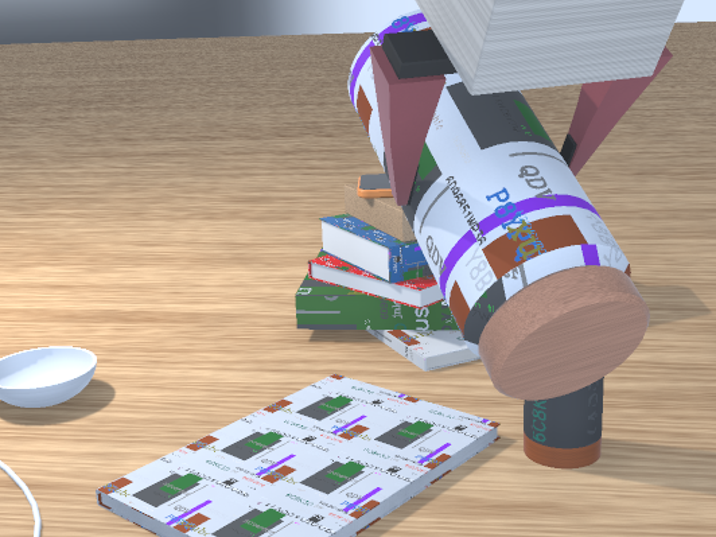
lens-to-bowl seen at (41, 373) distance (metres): 0.837
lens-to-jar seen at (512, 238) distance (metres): 0.316
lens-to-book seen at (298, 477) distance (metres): 0.644
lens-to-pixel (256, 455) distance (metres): 0.675
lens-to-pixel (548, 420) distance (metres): 0.658
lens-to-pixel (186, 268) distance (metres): 1.149
